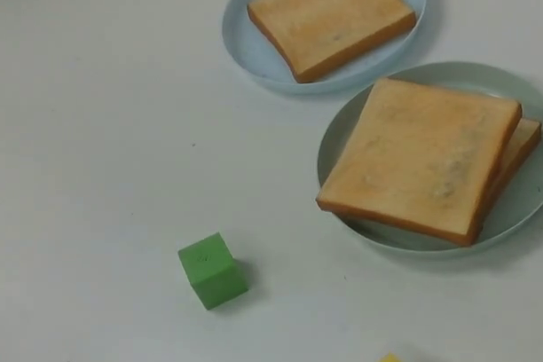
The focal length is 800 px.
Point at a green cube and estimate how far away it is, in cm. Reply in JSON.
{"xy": [213, 271], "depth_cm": 57.3}
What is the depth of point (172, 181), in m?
0.678
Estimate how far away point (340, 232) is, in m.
0.611
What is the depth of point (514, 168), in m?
0.597
